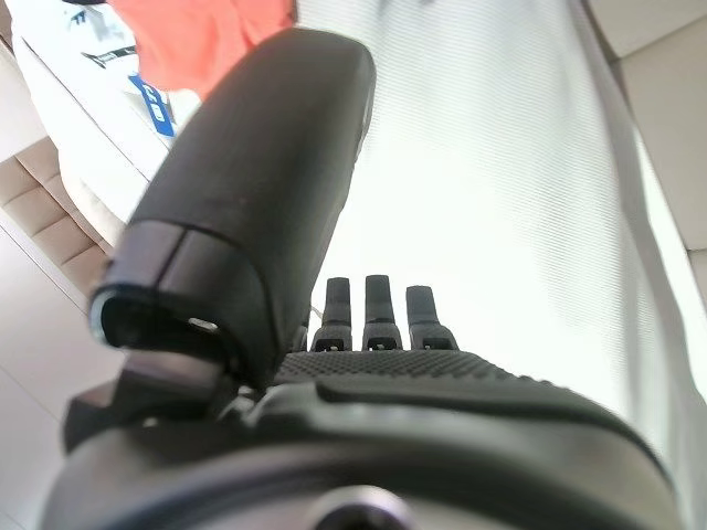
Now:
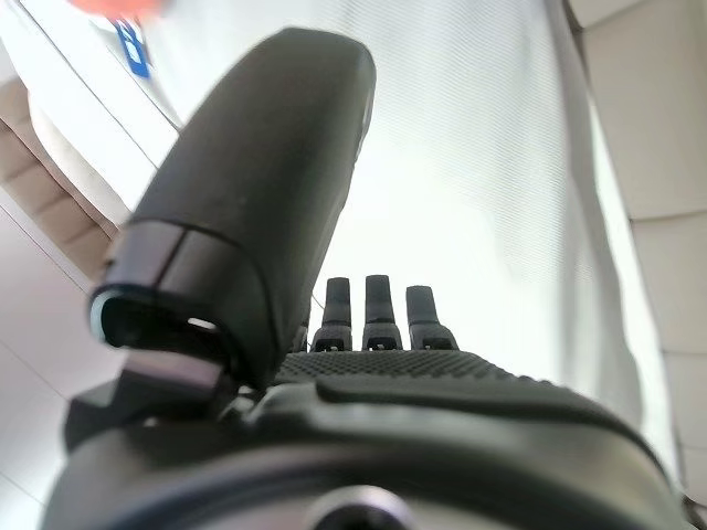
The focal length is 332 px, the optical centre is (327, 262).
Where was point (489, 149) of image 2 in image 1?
[534, 189]
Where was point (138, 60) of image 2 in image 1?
[162, 119]
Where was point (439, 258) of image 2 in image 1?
[483, 303]
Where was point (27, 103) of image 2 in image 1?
[56, 160]
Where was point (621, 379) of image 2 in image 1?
[692, 423]
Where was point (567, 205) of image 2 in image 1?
[623, 242]
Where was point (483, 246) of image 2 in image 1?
[534, 290]
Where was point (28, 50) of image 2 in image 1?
[57, 112]
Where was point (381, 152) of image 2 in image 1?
[414, 197]
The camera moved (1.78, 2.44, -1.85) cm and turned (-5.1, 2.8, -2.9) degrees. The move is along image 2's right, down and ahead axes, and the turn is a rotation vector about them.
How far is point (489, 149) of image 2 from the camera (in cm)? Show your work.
Same point in image 1: (534, 189)
Lens distortion: small
Corrected for the turn = (534, 189) rotated by (5.1, -2.8, 2.9) degrees = (520, 170)
Parallax in x = 520 − 489 = 31 px
Pixels from centre = 520 − 327 = 193 px
Depth = (focal length × move right − pixels from centre × move ahead) ÷ parallax = (332 × 1.78 − 193 × (-1.85)) ÷ 31 = (590.96 − (-357.05)) ÷ 31 = 948.01 ÷ 31 = 30.6 cm
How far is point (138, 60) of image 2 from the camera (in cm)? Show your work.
Same point in image 1: (162, 119)
Lens distortion: small
Corrected for the turn = (162, 119) rotated by (5.1, -2.8, 2.9) degrees = (142, 69)
Parallax in y = 69 − 60 = 9 px, too small to triangulate
Depth ≈ 49.8 cm
